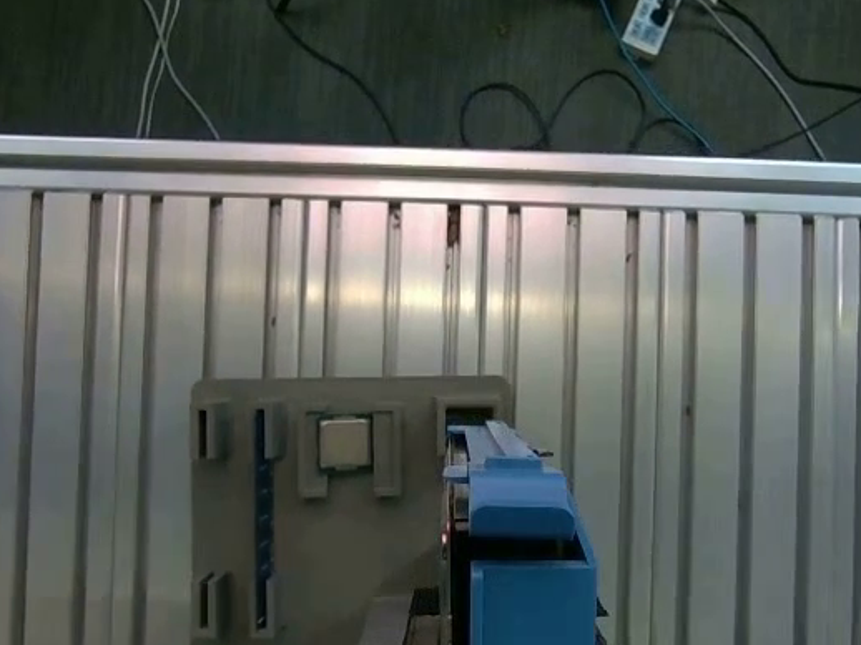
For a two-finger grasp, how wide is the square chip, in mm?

33 mm.

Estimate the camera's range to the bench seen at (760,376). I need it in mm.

441 mm.

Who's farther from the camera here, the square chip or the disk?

The square chip.

